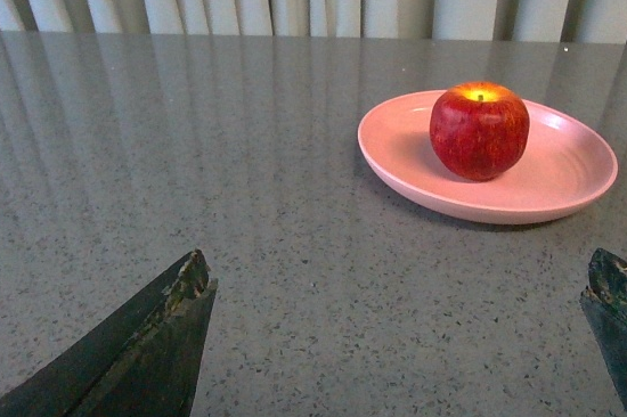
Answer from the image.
Prompt: To centre the apple in the shot, which way should the camera pan, left or right?
Response: right

Prompt: Suppose the image were accidentally flipped top-to-bottom. On which side of centre would the apple then be, left or right?
Response: right

